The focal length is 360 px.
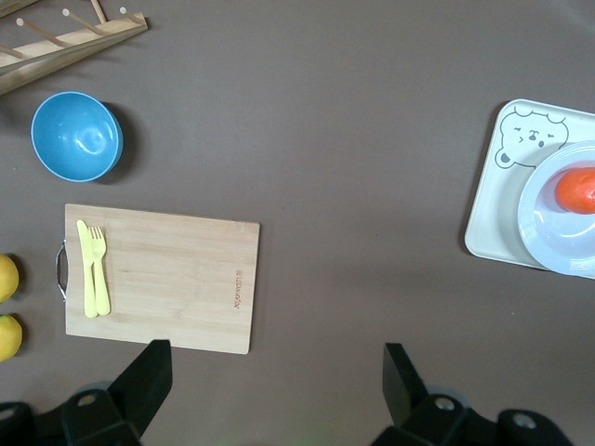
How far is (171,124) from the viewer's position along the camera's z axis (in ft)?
1.955

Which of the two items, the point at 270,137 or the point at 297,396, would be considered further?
the point at 297,396

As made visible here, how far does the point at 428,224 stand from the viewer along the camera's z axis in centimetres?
62.2

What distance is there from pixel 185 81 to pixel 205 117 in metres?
0.066

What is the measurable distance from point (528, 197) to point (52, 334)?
87.9 cm

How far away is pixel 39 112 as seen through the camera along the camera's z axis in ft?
1.776

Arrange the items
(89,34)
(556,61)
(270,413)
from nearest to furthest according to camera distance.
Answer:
(89,34), (556,61), (270,413)

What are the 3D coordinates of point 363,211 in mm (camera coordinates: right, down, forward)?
(109, -27, 618)

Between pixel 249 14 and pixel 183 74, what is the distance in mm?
143

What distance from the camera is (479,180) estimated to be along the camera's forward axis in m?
0.610

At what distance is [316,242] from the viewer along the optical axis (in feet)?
2.056

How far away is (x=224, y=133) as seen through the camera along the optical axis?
0.598m

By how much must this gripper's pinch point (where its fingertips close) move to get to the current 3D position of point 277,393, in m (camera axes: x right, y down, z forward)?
(-0.032, 0.249, 0.506)

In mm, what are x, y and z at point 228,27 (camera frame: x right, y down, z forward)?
(-115, -319, 572)

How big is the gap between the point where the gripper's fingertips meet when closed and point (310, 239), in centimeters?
46.4

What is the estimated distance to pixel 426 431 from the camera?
9.4cm

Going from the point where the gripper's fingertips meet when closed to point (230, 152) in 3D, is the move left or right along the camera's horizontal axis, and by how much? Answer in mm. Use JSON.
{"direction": "left", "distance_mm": 107}

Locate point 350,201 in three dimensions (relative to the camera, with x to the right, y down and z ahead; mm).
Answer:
(86, -44, 616)

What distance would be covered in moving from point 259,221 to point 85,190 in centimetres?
30.3

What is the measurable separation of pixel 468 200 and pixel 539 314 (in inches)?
9.92

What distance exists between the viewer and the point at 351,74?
58.3 centimetres

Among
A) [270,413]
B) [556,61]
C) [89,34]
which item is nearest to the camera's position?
[89,34]

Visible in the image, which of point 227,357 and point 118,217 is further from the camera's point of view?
point 227,357

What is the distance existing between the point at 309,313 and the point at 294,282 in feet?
0.212

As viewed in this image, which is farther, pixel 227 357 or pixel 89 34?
pixel 227 357

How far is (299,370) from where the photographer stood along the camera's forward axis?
663 millimetres

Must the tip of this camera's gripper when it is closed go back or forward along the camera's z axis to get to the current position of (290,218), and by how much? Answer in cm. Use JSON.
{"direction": "forward", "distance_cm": 45.6}
